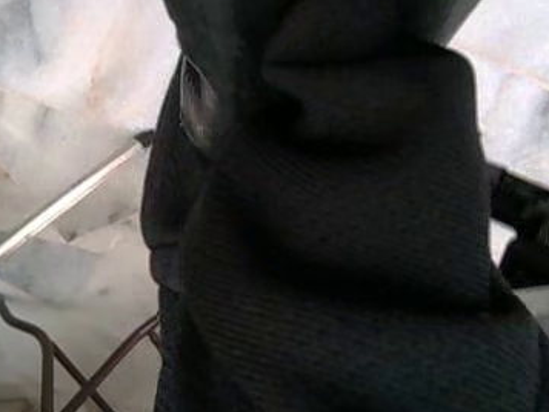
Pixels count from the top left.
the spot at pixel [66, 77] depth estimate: 39in
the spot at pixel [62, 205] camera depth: 38in
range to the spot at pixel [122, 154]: 40in
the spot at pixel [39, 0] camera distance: 36in
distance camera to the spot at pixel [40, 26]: 37in
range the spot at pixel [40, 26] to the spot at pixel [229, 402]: 39in
